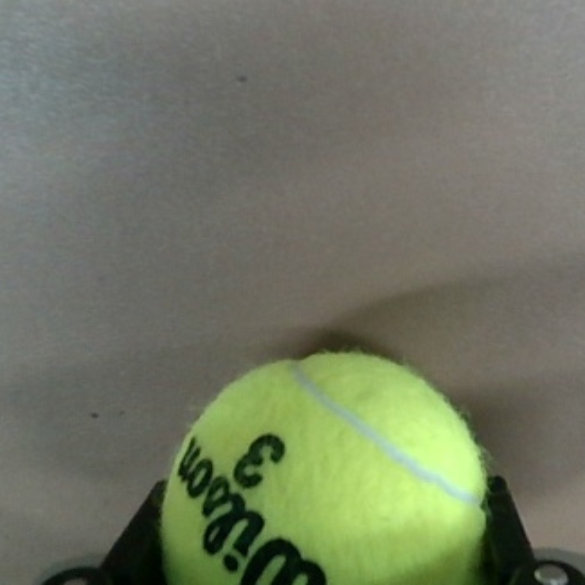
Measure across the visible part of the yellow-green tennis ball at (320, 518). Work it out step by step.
Real size ≈ 5.9 cm
Edge pixels: (162, 518), (485, 518)
Apparent size = 485 - 162 = 323 px
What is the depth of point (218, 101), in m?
0.14
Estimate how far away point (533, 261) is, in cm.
15.1
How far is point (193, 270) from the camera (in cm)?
15.5
